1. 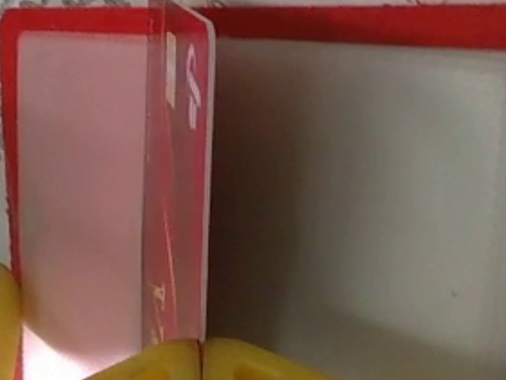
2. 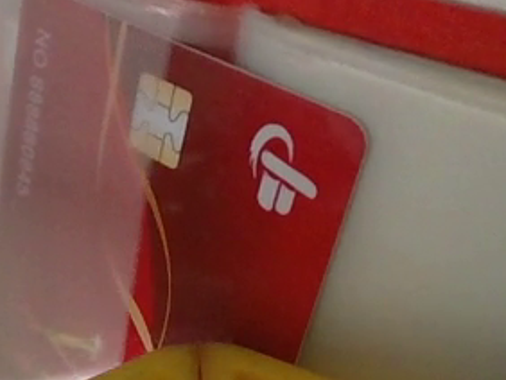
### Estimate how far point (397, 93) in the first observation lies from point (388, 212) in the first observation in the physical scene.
1.7 cm

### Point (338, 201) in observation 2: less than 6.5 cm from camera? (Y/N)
N

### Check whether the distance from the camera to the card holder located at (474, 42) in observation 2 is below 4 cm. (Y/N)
N

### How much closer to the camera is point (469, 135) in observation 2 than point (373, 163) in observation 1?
2.2 cm

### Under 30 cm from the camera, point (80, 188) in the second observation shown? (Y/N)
Y

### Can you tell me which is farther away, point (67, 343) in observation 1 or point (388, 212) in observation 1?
Point (67, 343) in observation 1

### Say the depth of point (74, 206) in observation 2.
11.0 cm

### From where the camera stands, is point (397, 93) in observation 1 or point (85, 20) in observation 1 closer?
Point (397, 93) in observation 1

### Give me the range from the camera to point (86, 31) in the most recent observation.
9.9 cm

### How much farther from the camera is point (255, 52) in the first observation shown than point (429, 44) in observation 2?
3.9 cm

